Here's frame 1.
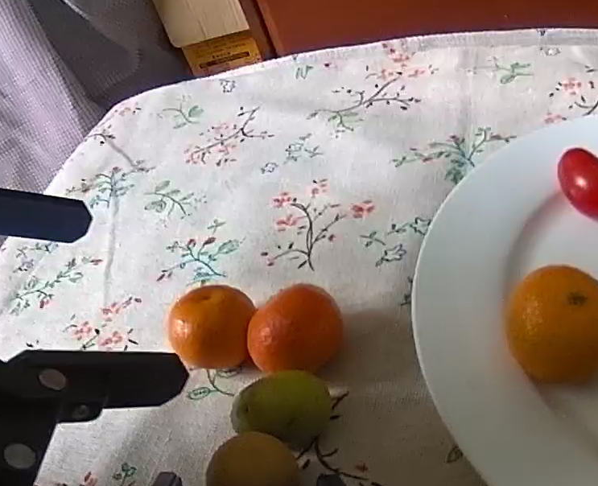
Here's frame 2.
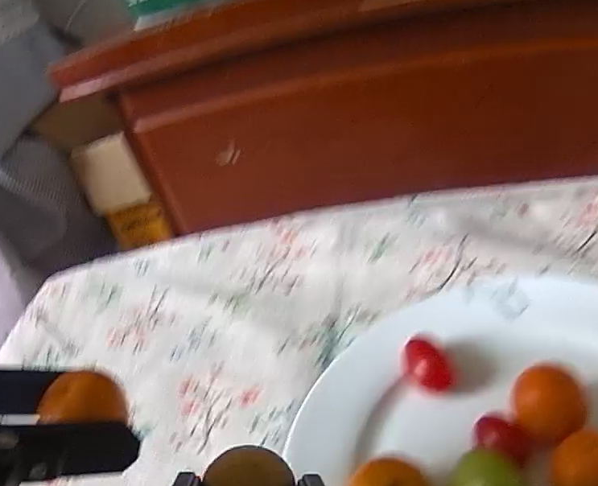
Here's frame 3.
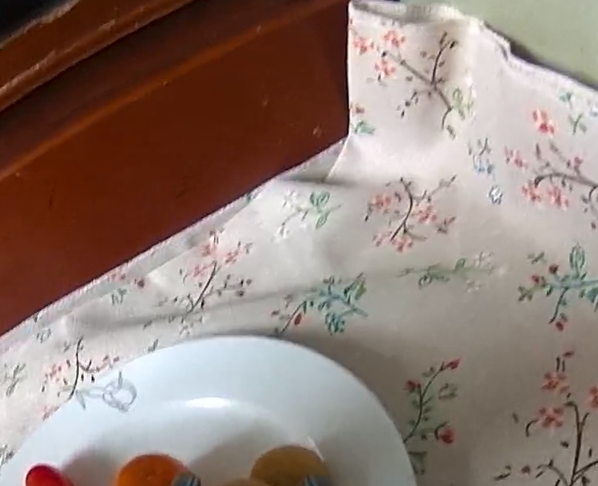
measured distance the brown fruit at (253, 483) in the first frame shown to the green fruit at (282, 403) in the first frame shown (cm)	4
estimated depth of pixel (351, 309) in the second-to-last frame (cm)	34
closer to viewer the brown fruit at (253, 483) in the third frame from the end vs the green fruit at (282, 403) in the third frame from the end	brown fruit
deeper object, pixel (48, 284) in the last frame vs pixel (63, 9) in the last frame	pixel (48, 284) in the last frame
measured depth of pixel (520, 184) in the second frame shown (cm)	36
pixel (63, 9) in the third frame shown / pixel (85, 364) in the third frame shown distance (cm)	19
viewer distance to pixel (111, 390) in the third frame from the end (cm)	15
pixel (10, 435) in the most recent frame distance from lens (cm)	29
